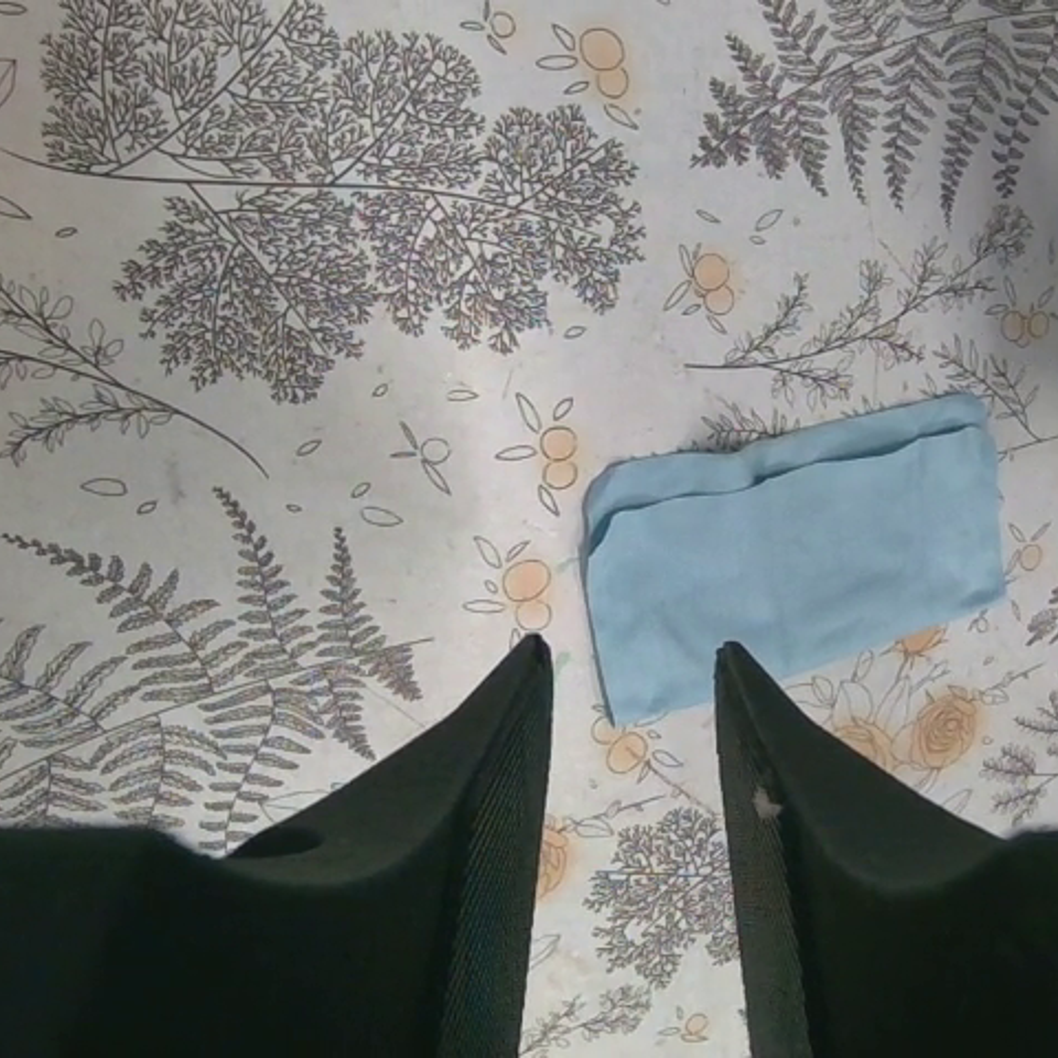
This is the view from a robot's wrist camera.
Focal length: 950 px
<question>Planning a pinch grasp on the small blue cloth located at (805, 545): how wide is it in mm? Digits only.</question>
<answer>71</answer>
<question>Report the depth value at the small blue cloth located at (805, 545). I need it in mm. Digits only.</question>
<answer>279</answer>
